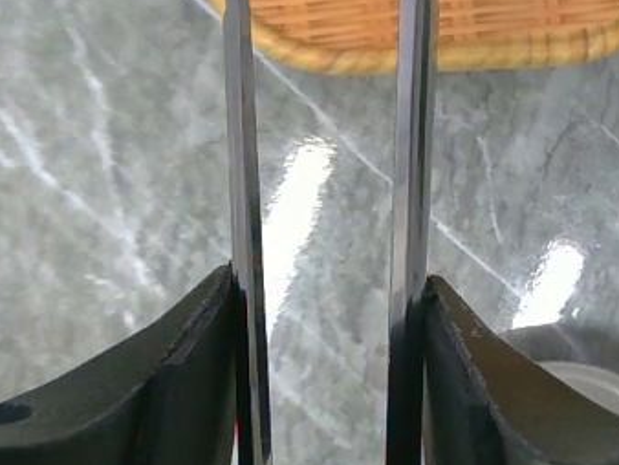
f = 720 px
Identify the one closer to the camera: the surface at 13,279 or the surface at 365,2.
Answer: The surface at 365,2.
From this vantage point, how far off is the surface at 70,284? (in millimeters)
Answer: 342 mm.
Estimate how far from the lens the surface at 596,163 is. (in millimeters)
Answer: 288 mm.
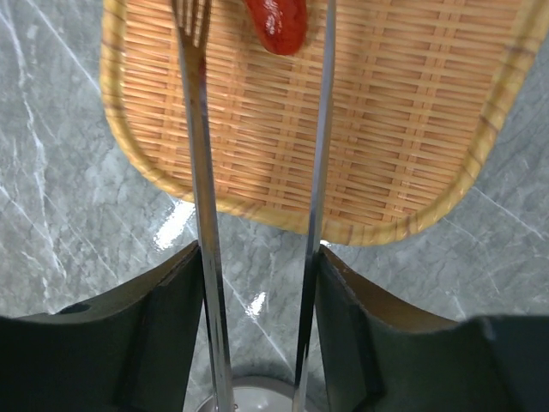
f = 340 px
Identify the one closer to the camera: the surface at 181,337 or the surface at 231,295.
Answer: The surface at 181,337.
From this vantage point, how far off is the surface at 547,184? (in millimeters)
Answer: 183 mm.
Estimate how far from the lens the surface at 407,170 is. (in millimeters)
Answer: 175 mm.
